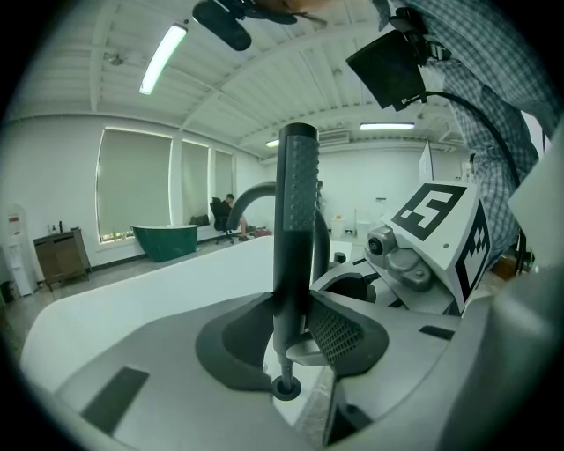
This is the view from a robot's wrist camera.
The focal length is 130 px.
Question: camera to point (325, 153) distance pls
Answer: Depth: 375.1 cm.

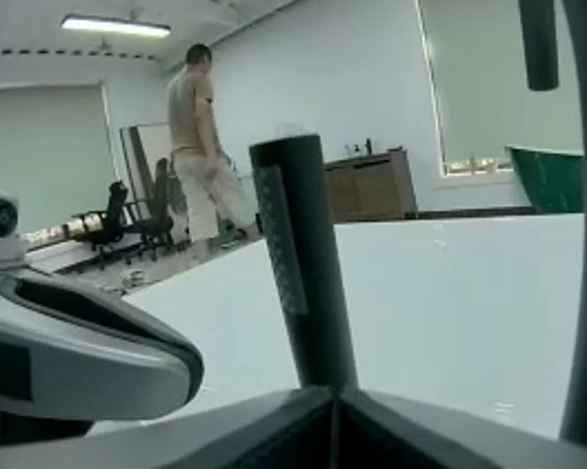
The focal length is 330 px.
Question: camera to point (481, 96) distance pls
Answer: Depth: 276.6 cm.

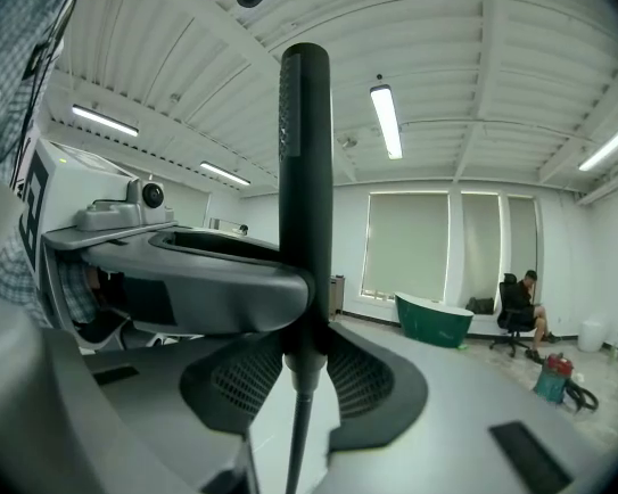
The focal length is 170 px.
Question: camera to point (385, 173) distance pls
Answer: Depth: 295.2 cm.

